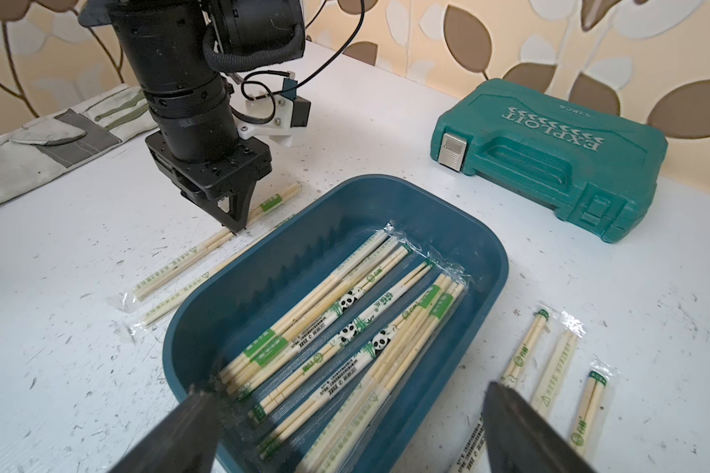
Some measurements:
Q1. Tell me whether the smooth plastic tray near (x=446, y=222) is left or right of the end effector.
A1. right

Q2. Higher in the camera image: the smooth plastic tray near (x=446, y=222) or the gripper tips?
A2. the smooth plastic tray near (x=446, y=222)

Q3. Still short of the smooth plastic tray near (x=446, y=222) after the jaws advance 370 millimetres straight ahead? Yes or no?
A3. no

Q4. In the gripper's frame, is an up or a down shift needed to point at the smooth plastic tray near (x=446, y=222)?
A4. down

